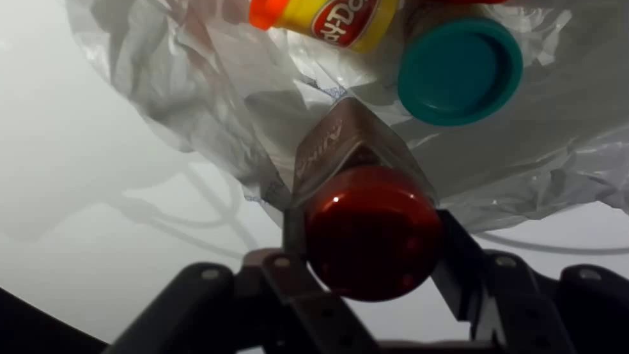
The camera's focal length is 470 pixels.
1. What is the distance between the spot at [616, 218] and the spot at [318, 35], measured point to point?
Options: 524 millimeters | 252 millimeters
252 millimeters
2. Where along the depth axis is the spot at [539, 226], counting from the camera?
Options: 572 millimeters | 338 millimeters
338 millimeters
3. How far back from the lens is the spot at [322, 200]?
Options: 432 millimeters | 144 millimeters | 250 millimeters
144 millimeters
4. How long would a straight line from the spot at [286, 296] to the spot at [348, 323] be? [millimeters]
17 millimeters
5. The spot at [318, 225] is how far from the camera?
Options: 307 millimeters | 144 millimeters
144 millimeters
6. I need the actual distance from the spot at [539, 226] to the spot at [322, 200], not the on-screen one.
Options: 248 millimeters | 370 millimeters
248 millimeters
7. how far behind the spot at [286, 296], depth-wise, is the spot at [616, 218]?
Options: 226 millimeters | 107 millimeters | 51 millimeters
226 millimeters
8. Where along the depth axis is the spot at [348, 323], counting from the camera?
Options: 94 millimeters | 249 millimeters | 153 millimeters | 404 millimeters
94 millimeters
